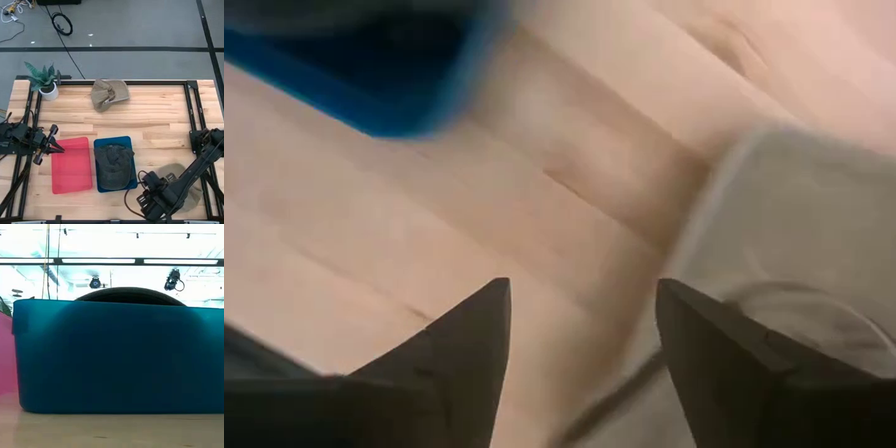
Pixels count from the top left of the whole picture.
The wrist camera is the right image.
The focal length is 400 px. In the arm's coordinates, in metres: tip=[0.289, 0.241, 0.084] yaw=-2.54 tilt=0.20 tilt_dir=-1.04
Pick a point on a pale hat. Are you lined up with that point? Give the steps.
Pale hat: at (814, 235)
Where the gripper would land: (568, 234)
Error right in the picture: about 0.126 m
Error up in the picture: about -0.002 m
Picture right, in the arm's axes = (cos(yaw), sin(yaw)) = (cos(-2.54), sin(-2.54)) = (-0.824, -0.566)
Picture up, in the arm's axes = (-sin(yaw), cos(yaw)) = (0.566, -0.824)
Move = error right * picture right + error up * picture up = 0.126 * (-0.824, -0.566) + (-0.002) * (0.566, -0.824) = (-0.105, -0.070) m
Target = tip + move = (0.289, 0.241) + (-0.105, -0.070) = (0.184, 0.171) m
Distance to move = sqrt((-0.105)^2 + (-0.070)^2) = 0.126 m
Lined up (within 0.02 m)? 0.126 >= 0.02, so no
